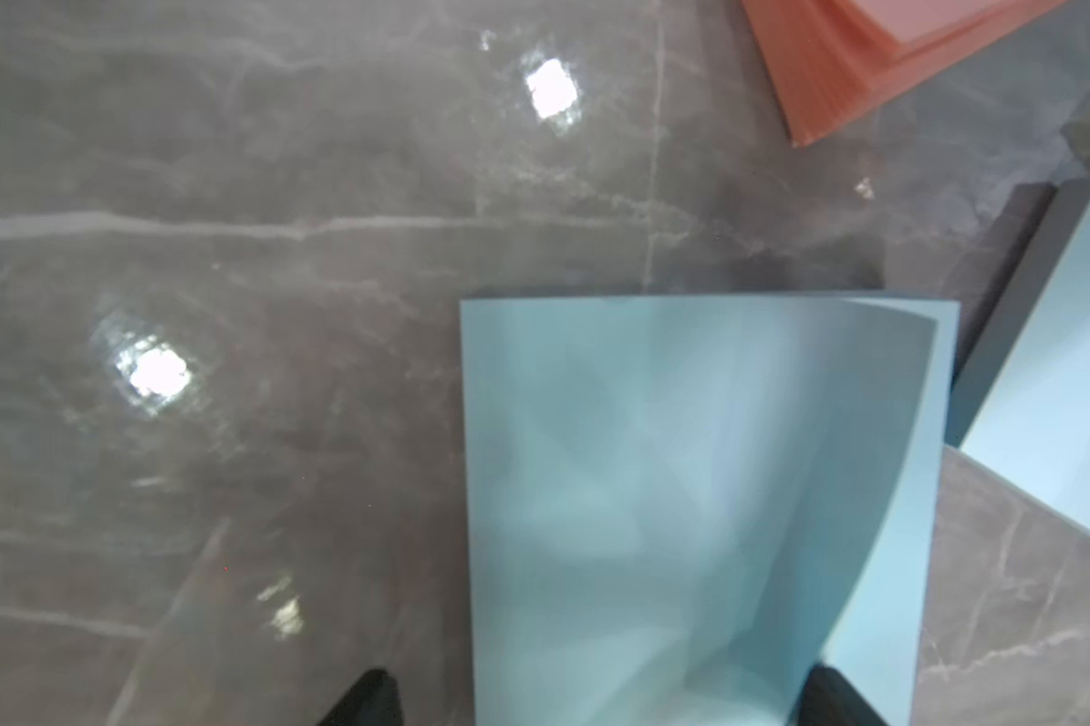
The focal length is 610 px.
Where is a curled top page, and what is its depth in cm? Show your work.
Pixel: (706, 442)
Edge pixels: (470, 542), (930, 533)
Size in the image = √((930 − 470)² + (542 − 533)²) = 460 px
True size ≈ 7.6 cm
Depth = focal length × true size / size in the image = 610 × 7.6 / 460 = 10.1 cm
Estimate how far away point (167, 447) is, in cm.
9.2
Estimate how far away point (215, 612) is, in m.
0.097
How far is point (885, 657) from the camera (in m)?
0.106
